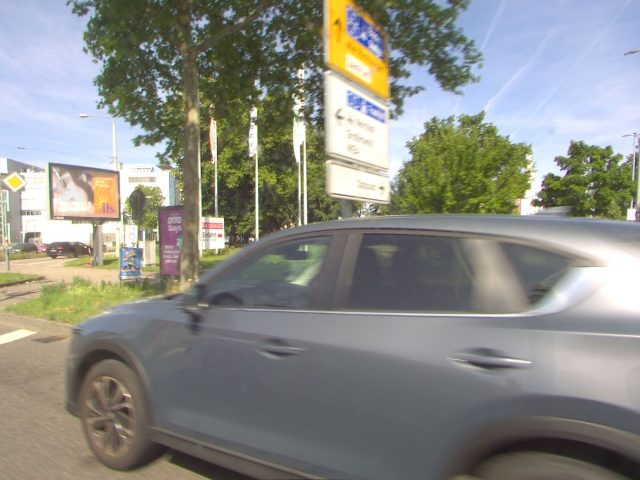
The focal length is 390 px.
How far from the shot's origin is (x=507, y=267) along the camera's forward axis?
1.69 meters

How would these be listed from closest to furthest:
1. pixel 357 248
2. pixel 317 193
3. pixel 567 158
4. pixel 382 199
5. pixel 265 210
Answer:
pixel 357 248 → pixel 382 199 → pixel 567 158 → pixel 317 193 → pixel 265 210

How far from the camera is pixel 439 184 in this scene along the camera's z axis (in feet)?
38.2

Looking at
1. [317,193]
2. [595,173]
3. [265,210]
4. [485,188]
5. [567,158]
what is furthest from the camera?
[265,210]

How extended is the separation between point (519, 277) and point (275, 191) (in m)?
45.4

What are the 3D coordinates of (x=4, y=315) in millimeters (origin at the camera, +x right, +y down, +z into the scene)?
(-6662, 1535, 7971)

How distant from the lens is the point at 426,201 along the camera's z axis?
1222 cm

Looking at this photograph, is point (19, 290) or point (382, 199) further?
point (19, 290)

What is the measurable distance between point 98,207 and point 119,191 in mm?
1572

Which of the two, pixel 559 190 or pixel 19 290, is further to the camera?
pixel 559 190

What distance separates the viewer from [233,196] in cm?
5470

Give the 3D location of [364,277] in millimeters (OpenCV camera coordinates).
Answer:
(245, 198, 2185)

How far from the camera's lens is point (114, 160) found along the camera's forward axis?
1186 inches

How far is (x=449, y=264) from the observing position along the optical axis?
1.77 meters

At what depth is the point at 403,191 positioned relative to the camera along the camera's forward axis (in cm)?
1272

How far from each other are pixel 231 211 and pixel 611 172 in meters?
37.9

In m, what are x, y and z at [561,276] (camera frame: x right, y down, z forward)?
(1.11, 0.16, 1.86)

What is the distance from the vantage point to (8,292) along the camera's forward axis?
11.6 metres

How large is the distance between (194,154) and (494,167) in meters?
8.29

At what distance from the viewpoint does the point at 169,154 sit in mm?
8453

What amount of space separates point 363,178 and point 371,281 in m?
4.44

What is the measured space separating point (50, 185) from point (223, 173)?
89.6ft

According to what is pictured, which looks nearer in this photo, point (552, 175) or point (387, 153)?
point (387, 153)
